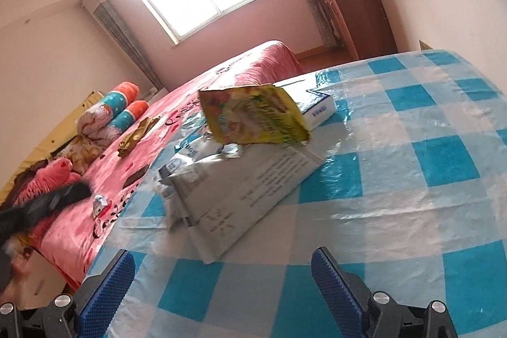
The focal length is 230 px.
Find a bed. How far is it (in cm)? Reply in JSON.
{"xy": [133, 165], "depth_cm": 95.3}
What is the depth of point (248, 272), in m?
0.171
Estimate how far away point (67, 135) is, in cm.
198.6
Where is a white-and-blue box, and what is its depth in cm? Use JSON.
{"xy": [317, 105], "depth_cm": 23.5}
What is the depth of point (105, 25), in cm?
229.1
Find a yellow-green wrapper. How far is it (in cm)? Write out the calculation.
Location: (257, 116)
Edge pixels: (205, 120), (301, 112)
Apparent size = sqrt((301 - 205)^2 + (120 - 112)^2) = 96 px
Actual size: about 8.2 cm
Depth = focal length * actual size / apparent size = 230 * 8.2 / 96 = 19.6 cm
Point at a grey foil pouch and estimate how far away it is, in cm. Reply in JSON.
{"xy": [242, 199], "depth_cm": 19.2}
